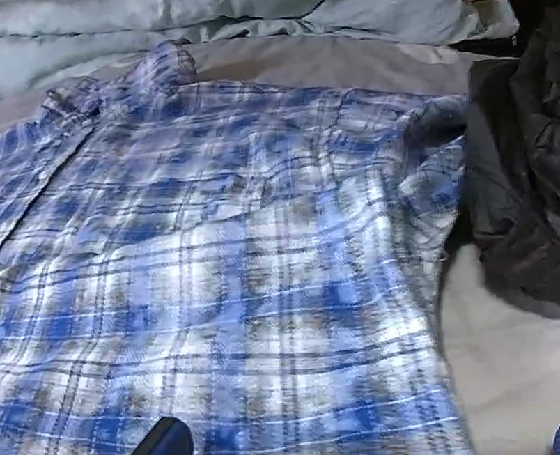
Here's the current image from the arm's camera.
From the viewpoint of this photo, the spot at pixel (226, 449) is 0.12m away.
As far as I can tell, the spot at pixel (114, 157) is 0.34m from the camera.
The estimated depth of the spot at pixel (40, 392) from the camera is 0.16m.
In camera coordinates, the spot at pixel (118, 405) has a depth of 0.15m.
From the camera's viewpoint, the farther of the spot at pixel (530, 375) and the spot at pixel (86, 366) is the spot at pixel (86, 366).
As far as I can tell, the spot at pixel (136, 384) is 0.15m from the camera.
The spot at pixel (136, 384) and the spot at pixel (40, 392) sit about 0.05m from each other.
